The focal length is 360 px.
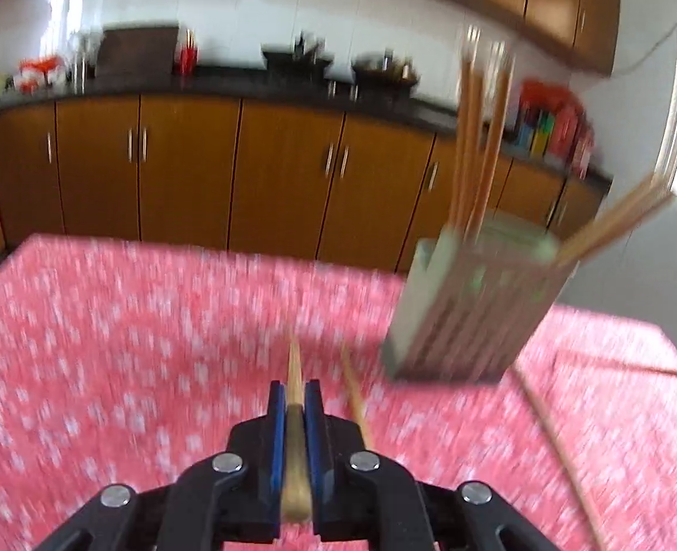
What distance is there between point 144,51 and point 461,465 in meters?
1.88

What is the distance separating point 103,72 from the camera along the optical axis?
4.170 ft

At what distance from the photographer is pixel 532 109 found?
170.6 centimetres

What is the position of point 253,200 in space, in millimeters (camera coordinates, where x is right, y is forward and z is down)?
(-317, 1334, -287)

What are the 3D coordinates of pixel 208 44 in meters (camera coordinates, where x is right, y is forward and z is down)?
(-0.573, 1.395, -1.120)

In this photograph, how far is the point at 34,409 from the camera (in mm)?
174

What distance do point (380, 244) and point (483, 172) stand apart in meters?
1.36

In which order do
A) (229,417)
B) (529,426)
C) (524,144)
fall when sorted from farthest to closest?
(524,144) → (529,426) → (229,417)

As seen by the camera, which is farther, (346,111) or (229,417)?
(346,111)

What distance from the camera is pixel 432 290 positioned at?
24.8 centimetres

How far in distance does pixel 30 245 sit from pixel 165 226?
3.424ft

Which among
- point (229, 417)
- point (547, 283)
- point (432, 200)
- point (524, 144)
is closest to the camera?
point (229, 417)

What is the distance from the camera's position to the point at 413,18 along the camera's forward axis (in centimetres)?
149.0

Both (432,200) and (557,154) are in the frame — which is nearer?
(432,200)

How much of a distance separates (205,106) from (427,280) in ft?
3.79

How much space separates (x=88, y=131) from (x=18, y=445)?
1.31 meters

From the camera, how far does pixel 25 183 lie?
3.437ft

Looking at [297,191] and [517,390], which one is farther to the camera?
[297,191]

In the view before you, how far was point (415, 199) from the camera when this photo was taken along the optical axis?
144.7 centimetres

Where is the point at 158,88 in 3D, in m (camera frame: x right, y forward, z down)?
(-0.602, 1.030, -0.672)

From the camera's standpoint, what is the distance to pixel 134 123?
3.497 ft

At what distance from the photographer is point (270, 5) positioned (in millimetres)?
1352

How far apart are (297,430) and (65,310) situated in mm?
282
